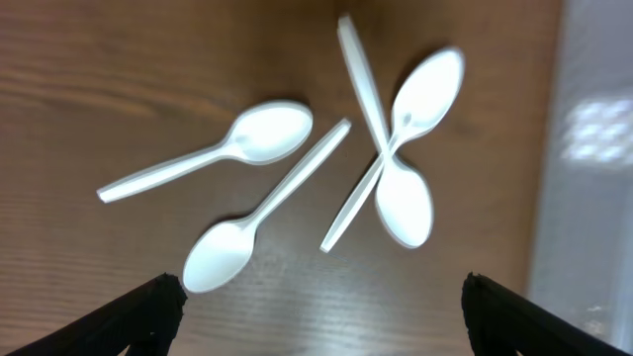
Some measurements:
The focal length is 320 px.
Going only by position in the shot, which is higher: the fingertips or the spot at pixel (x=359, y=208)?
the spot at pixel (x=359, y=208)
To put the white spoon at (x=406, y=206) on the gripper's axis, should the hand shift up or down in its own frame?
down
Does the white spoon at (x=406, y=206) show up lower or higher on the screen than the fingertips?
higher
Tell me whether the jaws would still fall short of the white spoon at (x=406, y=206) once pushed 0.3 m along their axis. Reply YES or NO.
NO
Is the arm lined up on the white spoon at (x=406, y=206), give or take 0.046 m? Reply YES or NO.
NO
